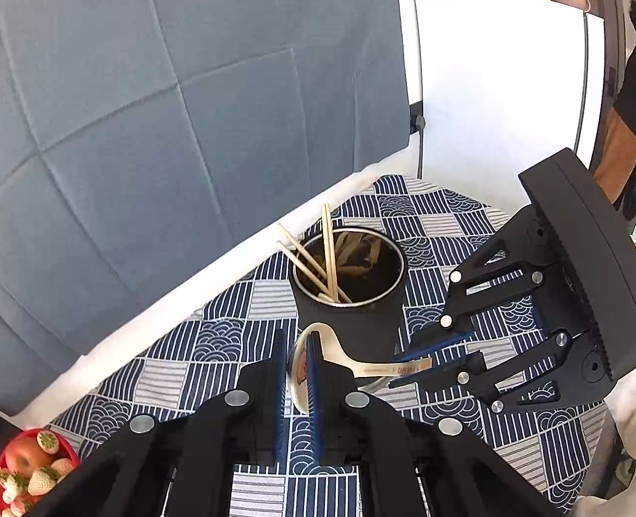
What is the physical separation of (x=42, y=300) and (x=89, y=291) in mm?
81

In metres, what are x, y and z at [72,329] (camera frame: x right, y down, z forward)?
(-0.380, 0.110, 0.351)

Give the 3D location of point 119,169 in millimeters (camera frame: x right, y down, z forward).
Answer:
(-258, -120, 327)

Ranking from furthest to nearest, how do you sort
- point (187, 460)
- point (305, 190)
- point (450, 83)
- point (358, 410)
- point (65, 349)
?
point (450, 83)
point (305, 190)
point (65, 349)
point (358, 410)
point (187, 460)

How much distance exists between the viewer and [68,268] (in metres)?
0.319

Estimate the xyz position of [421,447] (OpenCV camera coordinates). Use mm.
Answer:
(28, 49, 66)

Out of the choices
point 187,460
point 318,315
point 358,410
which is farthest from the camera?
point 318,315

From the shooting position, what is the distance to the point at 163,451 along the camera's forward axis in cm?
5.9

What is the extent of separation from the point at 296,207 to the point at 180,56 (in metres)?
0.367

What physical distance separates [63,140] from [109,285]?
0.228 meters

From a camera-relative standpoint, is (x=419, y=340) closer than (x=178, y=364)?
Yes

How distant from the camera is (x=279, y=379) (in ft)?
0.292

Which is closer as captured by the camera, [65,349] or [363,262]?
[363,262]

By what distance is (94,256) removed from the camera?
13.56 inches

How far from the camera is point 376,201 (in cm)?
60.9

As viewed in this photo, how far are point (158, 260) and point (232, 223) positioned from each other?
0.143 metres

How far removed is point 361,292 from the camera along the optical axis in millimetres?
337

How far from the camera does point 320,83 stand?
50.1 centimetres

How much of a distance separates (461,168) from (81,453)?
107.3 centimetres

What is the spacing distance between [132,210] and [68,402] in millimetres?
331

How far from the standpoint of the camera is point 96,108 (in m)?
0.267

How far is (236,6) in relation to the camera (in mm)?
324

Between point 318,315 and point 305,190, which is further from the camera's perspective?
point 305,190
